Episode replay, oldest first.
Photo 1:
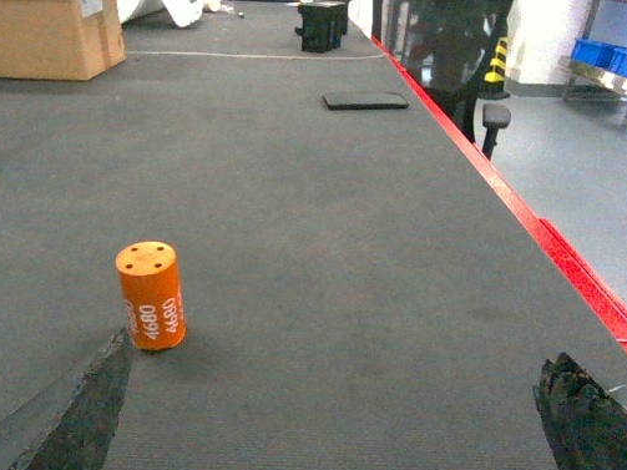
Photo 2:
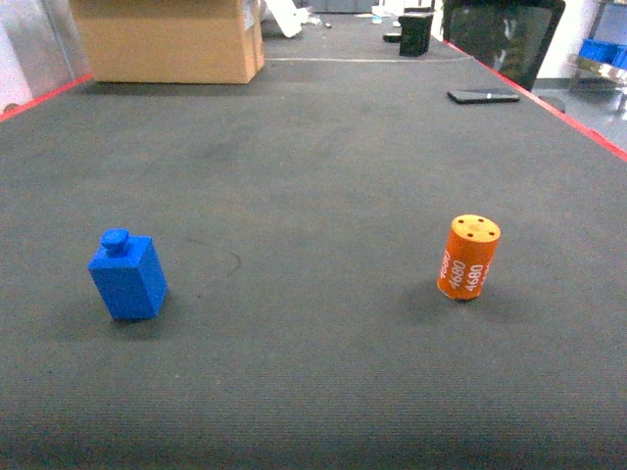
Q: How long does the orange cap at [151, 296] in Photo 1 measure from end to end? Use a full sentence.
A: The true length of the orange cap at [151, 296] in Photo 1, not its pixel size, is 3.5 inches.
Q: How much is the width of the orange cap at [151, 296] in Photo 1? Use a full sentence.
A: Edge to edge, the orange cap at [151, 296] in Photo 1 spans 1.7 inches.
